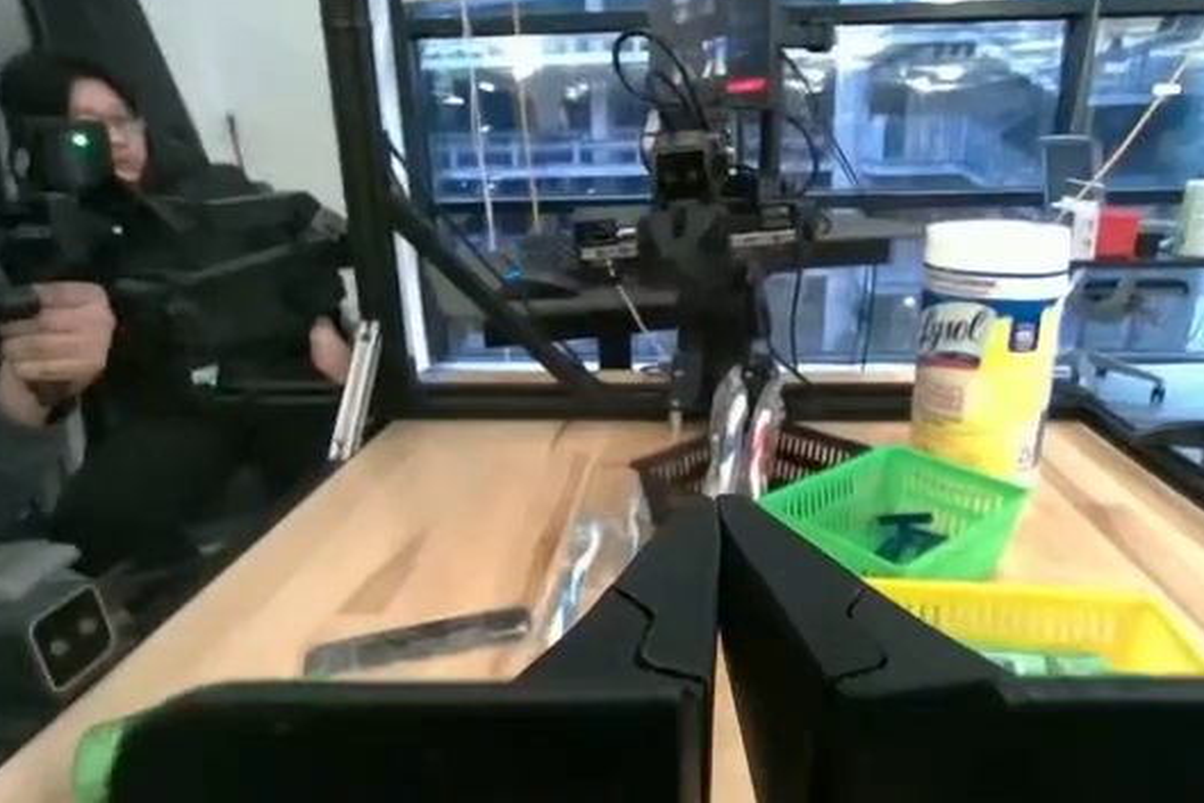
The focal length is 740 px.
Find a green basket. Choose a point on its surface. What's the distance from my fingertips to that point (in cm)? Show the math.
Where the fingertips would meet: at (726, 519), depth ≈ 10.9 cm
Green basket: at (895, 481), depth ≈ 56.2 cm
Ahead = object depth − fingertip depth = 56.2 − 10.9 = 45.3 cm
Right of the fingertips ≈ 17.3 cm
Down from the fingertips ≈ 4.8 cm
Total distance = √(ahead² + right² + down²) = √(45.3² + 17.3² + 4.8²) = 48.7 cm
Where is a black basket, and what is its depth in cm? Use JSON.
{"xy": [672, 469], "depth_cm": 57.5}
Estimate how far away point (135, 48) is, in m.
2.65
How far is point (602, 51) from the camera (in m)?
3.36
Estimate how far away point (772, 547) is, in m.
0.09
